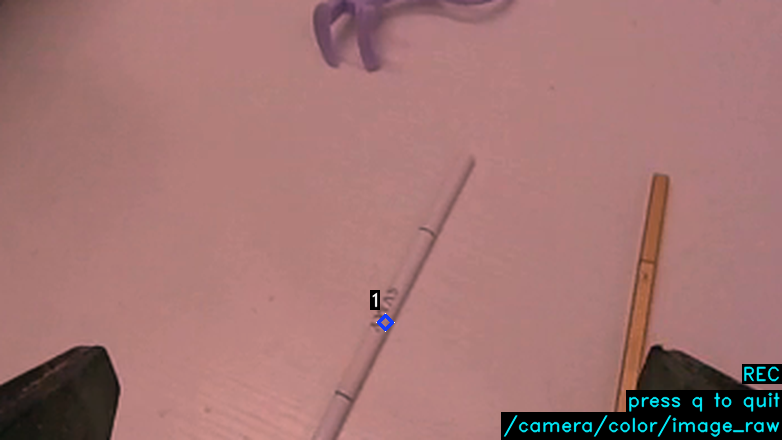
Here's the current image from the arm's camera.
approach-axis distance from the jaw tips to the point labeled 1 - 11 centimeters
